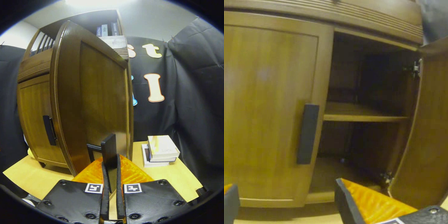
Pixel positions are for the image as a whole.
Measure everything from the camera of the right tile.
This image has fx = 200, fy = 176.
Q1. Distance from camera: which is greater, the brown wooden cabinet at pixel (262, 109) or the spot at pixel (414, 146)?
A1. The spot at pixel (414, 146)

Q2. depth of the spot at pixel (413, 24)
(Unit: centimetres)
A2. 48.5 cm

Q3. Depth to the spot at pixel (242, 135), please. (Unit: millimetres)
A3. 377 mm

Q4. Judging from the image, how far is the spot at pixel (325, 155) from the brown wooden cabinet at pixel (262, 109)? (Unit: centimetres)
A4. 61.3 cm

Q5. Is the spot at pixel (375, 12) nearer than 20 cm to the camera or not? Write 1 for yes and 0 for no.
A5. 0

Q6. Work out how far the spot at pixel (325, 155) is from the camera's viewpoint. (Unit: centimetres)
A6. 93.2 cm

